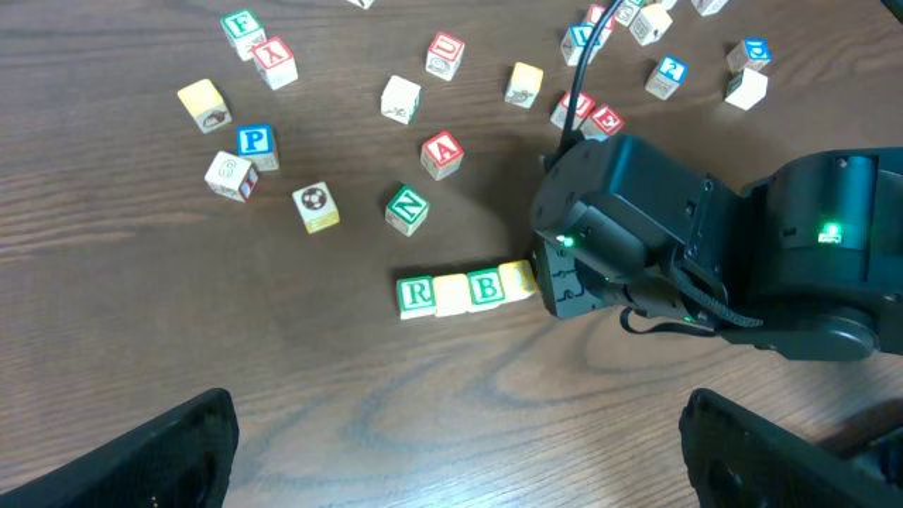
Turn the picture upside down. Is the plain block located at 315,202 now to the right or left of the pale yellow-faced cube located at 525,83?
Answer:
right
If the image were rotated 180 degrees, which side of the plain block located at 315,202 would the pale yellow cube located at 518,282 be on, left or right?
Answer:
left
